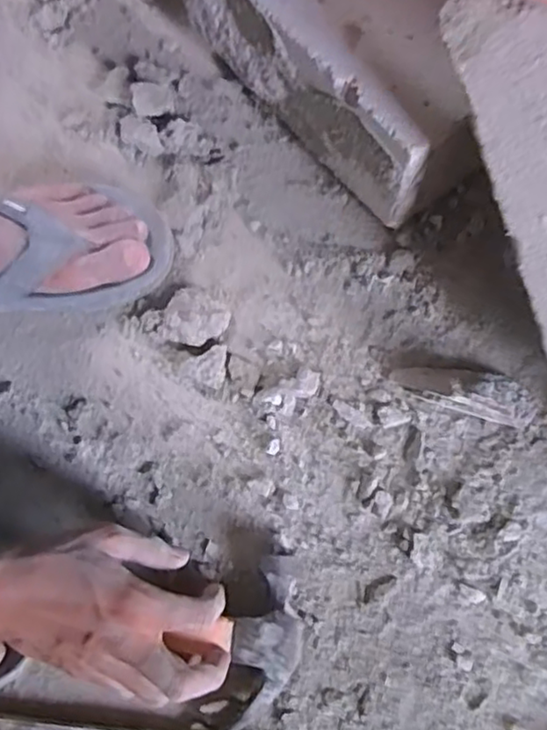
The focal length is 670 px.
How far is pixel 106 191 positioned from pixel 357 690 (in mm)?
447

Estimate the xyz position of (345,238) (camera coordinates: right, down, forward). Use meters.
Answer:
(0.063, -0.108, 0.588)

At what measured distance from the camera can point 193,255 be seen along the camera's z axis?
0.582 m

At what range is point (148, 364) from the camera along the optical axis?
551mm

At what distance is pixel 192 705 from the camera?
463 mm

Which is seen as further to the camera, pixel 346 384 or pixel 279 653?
pixel 346 384

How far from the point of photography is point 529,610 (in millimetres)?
476

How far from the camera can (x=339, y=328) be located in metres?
0.557

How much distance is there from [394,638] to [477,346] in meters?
0.239

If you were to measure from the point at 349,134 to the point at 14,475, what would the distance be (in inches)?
14.69

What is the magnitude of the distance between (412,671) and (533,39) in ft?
1.363

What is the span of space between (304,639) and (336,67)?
1.376 feet

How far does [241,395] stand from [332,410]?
0.241 ft

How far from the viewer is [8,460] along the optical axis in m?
0.529

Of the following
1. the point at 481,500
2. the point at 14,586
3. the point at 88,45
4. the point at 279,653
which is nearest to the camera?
the point at 14,586

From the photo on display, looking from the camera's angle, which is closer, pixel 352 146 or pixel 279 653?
pixel 279 653

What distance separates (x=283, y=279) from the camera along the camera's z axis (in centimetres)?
57.6

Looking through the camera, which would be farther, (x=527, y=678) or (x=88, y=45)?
(x=88, y=45)

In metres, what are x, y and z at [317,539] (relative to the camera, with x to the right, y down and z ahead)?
(0.034, 0.133, 0.501)

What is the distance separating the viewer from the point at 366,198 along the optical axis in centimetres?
57.3

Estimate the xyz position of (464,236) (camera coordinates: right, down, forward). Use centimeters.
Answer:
(16.3, -10.8, 57.6)

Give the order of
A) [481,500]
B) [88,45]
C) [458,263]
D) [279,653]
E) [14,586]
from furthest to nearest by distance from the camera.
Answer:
[88,45] > [458,263] > [481,500] > [279,653] > [14,586]

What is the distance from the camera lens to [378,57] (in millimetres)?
512
